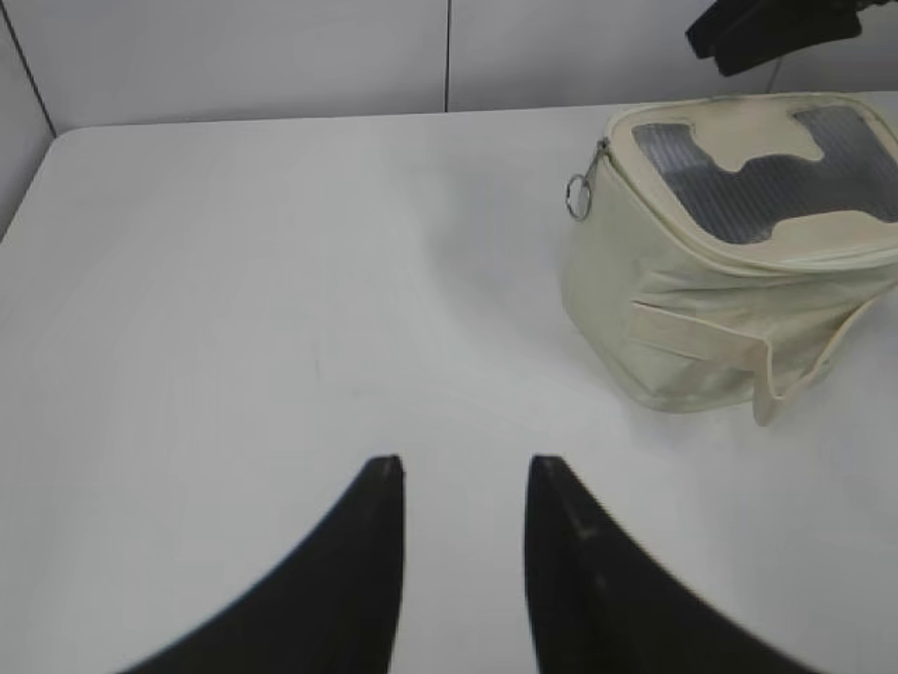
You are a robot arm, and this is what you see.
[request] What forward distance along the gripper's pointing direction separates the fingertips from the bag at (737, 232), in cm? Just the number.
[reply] 24.7
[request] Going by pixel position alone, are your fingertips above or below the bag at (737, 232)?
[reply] Below
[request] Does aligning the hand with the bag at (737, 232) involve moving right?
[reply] Yes
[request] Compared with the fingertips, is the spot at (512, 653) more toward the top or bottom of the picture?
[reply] Bottom
